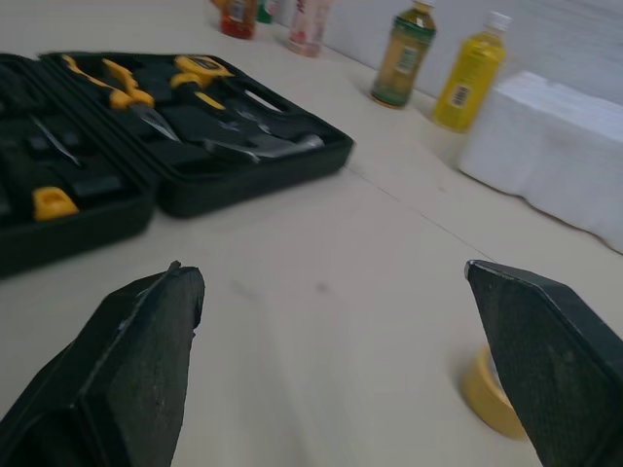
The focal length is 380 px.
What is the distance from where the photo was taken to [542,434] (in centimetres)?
7.0

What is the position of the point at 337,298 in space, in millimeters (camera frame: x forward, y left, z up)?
(218, -15, -36)

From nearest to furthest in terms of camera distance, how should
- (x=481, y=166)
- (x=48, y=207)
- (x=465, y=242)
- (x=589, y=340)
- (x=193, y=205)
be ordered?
(x=589, y=340) < (x=48, y=207) < (x=193, y=205) < (x=465, y=242) < (x=481, y=166)

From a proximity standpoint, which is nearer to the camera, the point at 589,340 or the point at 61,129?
the point at 589,340

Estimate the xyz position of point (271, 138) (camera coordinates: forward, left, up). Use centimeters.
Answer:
(32.2, 3.4, 8.2)

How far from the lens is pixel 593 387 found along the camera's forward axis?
5.8cm

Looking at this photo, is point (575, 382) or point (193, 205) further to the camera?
point (193, 205)

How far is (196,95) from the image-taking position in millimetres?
348

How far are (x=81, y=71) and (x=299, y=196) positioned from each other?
0.218 m

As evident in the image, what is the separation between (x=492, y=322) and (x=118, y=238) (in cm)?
19.5

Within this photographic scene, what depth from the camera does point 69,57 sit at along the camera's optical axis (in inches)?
13.28

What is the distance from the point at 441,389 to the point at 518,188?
0.292m

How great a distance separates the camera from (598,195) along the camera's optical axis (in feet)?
1.202

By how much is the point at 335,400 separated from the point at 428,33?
1.669ft

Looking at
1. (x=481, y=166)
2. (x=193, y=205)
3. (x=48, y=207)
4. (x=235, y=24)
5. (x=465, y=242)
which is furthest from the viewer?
(x=235, y=24)

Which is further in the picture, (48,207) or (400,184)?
(400,184)

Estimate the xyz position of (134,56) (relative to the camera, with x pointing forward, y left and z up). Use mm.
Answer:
(383, 178, 182)

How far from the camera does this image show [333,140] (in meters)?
0.357

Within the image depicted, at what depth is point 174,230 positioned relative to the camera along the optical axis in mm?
230

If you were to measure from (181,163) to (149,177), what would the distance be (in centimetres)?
3.0

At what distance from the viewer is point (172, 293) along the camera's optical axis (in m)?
0.080

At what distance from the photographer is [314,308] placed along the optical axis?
20.8 centimetres
